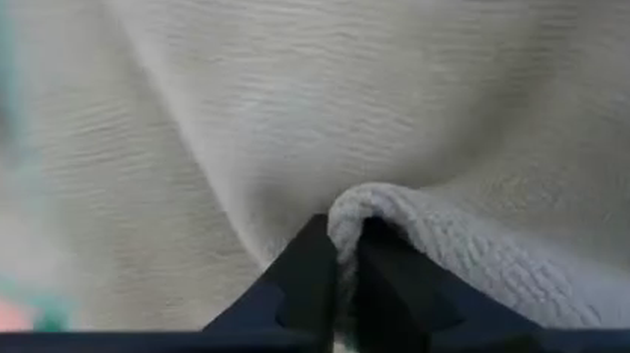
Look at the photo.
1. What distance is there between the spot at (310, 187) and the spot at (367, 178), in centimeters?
Close to 1.4 centimeters.
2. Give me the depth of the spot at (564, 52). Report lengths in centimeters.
10.8 centimeters, roughly.
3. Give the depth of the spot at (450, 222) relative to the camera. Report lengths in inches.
It's 3.8 inches away.
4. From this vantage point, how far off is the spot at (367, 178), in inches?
That's 4.7 inches.
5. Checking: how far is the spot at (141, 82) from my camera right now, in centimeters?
Around 12.7 centimeters.
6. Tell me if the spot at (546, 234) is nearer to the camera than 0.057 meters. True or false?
False.
